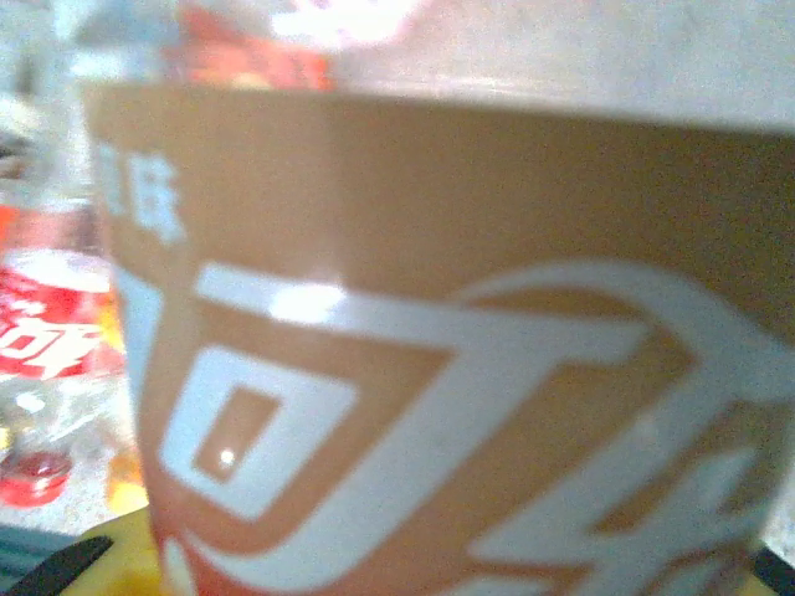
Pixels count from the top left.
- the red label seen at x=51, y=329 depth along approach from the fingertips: 4.6 inches
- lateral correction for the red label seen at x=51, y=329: Left
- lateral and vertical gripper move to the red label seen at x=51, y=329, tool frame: 6.1 inches left; 1.3 inches down
